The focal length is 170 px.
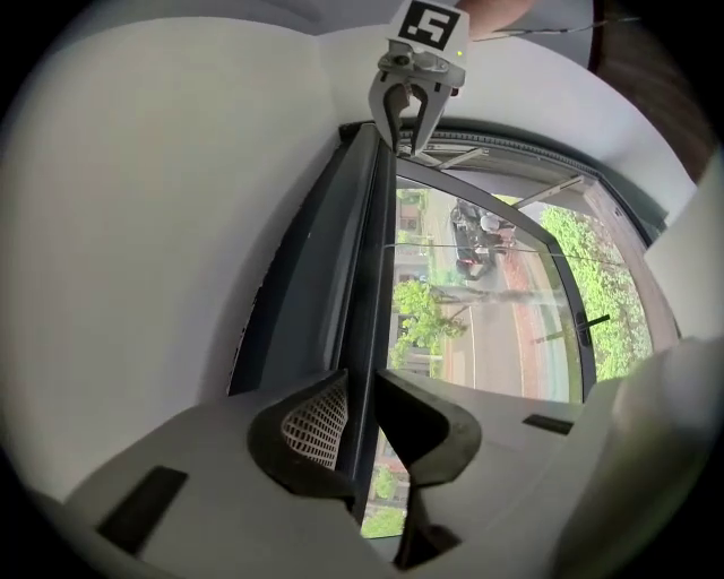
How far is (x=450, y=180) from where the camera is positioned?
1.363 ft

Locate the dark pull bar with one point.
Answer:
(372, 283)

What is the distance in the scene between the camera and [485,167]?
0.37 metres

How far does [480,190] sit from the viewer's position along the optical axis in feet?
1.37

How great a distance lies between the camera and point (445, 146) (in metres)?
0.34

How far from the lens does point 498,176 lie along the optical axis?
1.243ft

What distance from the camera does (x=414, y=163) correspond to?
1.307 ft

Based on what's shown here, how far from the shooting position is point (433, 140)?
33.3 cm
